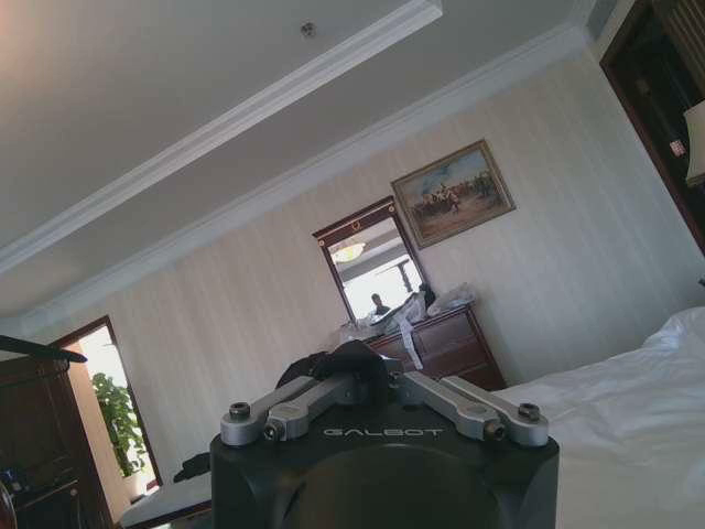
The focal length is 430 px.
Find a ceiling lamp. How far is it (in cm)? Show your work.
Location: (350, 252)
Edges: (333, 259), (364, 247)
Size in pixels = √((364 − 333)² + (259 − 247)²) = 33 px
Real size ≈ 27.8 cm
Depth = focal length × real size ÷ size in pixels = 430 × 27.8 ÷ 33 = 362.2 cm
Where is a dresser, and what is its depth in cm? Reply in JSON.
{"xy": [452, 346], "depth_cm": 291.5}
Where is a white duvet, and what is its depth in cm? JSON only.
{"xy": [625, 413], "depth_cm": 92.5}
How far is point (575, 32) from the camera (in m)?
3.18
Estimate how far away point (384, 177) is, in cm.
357.0
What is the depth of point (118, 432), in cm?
510.3
